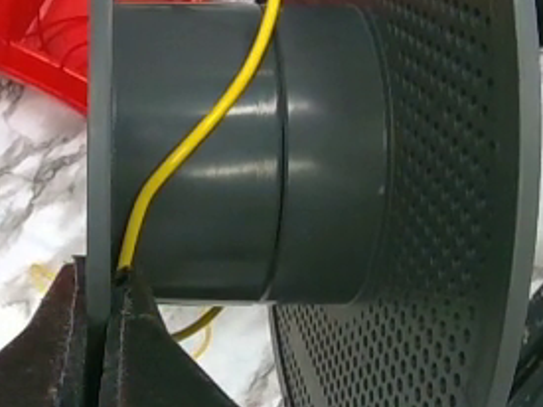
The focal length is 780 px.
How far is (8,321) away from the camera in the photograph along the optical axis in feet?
1.66

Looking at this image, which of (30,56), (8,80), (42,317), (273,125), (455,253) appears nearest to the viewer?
(42,317)

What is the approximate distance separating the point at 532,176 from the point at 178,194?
7.3 centimetres

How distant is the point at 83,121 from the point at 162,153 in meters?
0.40

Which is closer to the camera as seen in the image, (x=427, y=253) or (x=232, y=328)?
(x=427, y=253)

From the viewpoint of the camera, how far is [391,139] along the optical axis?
0.552 ft

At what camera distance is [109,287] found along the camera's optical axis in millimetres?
114

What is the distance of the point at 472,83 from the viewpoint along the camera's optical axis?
13.7 centimetres

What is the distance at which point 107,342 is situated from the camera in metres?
0.10

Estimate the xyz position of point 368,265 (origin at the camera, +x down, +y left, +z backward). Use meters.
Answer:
(0.014, -0.021, -0.177)

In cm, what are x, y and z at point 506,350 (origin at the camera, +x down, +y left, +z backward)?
(2.3, -3.6, -12.8)

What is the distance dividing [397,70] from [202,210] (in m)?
0.05

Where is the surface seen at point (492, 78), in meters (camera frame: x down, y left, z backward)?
(-0.020, -0.035, -0.131)

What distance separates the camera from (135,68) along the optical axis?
0.16 metres

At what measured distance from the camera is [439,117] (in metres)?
0.15

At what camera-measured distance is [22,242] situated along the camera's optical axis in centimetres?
51.7

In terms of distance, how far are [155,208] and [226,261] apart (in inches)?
0.83

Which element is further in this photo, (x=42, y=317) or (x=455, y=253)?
(x=455, y=253)

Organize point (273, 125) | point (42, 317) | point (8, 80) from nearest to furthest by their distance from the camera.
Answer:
point (42, 317), point (273, 125), point (8, 80)

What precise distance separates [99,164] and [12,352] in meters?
0.03

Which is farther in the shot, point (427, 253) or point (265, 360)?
point (265, 360)

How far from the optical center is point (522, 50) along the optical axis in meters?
0.12

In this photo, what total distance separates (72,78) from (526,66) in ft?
1.38
